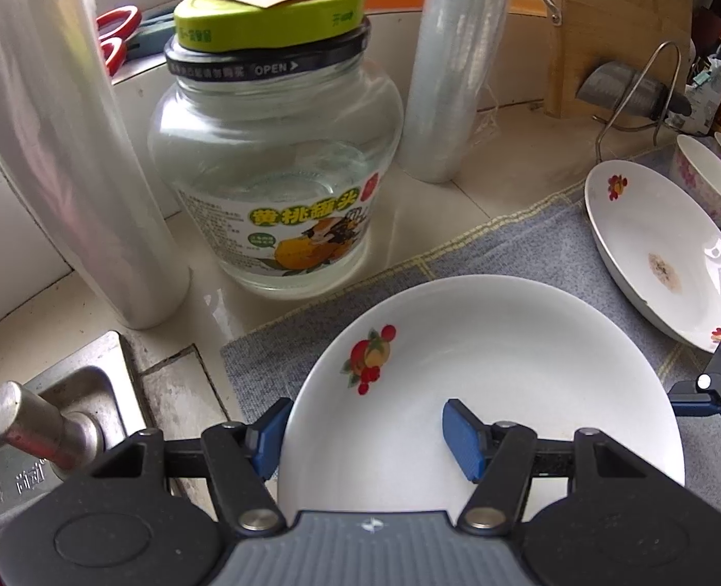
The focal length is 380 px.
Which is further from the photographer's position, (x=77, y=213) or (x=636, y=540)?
(x=77, y=213)

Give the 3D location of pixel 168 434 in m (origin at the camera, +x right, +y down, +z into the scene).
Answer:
(-0.097, 0.069, 0.165)

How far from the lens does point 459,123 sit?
9.17 inches

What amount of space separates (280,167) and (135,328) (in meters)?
0.133

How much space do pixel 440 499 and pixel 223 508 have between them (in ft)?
0.357

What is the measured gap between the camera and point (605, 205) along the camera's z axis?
257 millimetres

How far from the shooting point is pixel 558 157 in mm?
304

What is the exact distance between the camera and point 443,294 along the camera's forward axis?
0.534 feet

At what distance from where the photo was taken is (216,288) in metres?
0.212

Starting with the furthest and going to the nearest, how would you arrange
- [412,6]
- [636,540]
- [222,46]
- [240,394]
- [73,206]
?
[412,6], [240,394], [73,206], [222,46], [636,540]

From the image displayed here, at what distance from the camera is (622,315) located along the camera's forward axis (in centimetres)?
20.9

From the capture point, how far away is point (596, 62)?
22.3cm

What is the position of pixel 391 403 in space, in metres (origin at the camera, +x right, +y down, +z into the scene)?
(0.013, 0.047, 0.157)

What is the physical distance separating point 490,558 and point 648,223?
1.084ft

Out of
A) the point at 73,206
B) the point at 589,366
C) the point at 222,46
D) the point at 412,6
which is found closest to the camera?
the point at 222,46

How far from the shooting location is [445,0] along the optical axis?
0.523ft

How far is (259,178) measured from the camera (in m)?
0.134

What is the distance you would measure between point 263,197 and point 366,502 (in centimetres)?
12.4

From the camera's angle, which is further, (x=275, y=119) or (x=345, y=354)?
(x=345, y=354)

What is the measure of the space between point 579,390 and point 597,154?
0.854ft

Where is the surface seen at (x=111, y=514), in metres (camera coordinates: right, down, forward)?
(-0.047, 0.040, 0.051)

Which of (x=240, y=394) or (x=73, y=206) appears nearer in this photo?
(x=73, y=206)

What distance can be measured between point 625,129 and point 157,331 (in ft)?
1.487
